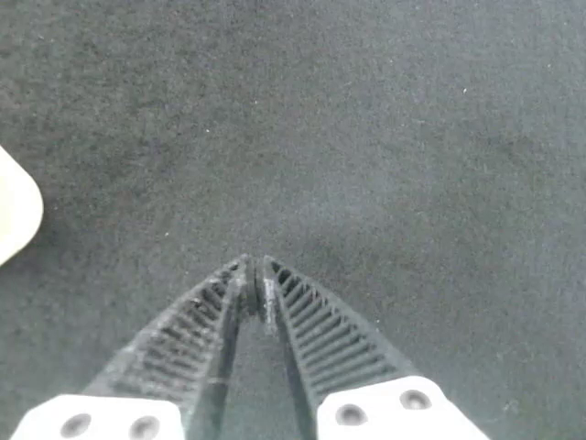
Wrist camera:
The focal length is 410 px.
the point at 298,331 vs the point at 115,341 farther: point at 115,341
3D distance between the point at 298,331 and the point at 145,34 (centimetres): 13.7
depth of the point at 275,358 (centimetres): 16.0
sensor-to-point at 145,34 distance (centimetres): 17.0
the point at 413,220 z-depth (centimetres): 17.8
